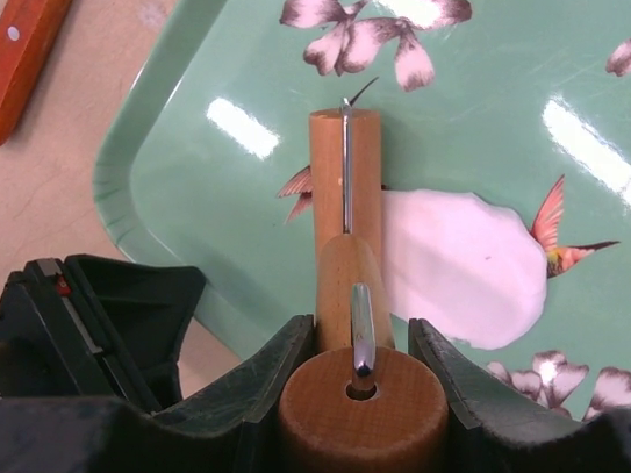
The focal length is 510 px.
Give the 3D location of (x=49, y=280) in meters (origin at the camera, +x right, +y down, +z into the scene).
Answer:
(-0.102, 0.017, 0.206)

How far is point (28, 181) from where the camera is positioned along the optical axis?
1.062ft

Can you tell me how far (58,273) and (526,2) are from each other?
22.0cm

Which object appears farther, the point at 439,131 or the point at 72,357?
the point at 439,131

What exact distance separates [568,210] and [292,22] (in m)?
0.155

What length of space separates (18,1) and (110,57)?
1.87 inches

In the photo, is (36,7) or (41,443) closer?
(41,443)

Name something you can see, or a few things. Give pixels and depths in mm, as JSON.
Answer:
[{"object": "roller", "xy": [345, 180], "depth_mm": 206}]

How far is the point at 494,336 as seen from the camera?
0.244 metres

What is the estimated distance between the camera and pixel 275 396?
0.089 metres

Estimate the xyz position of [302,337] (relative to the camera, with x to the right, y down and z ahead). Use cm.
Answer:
(-0.3, 2.5, 12.5)

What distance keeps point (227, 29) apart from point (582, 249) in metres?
0.199

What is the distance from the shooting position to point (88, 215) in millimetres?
316

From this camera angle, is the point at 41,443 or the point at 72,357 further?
the point at 72,357

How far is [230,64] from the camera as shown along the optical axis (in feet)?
0.840

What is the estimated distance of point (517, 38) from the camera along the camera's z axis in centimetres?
20.7

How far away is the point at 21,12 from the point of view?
0.881 feet

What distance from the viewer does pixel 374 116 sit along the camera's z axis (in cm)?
21.2
